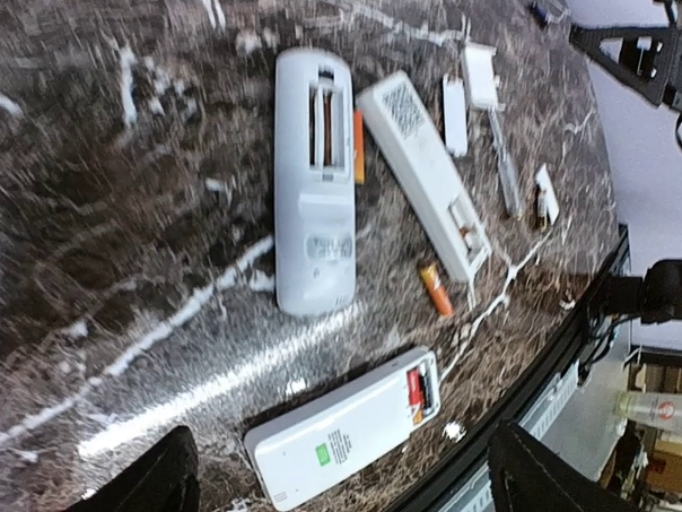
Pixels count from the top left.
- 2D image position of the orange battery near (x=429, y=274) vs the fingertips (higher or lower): Higher.
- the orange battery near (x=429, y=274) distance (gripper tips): 176 mm.
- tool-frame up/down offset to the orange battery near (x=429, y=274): 36 mm down.
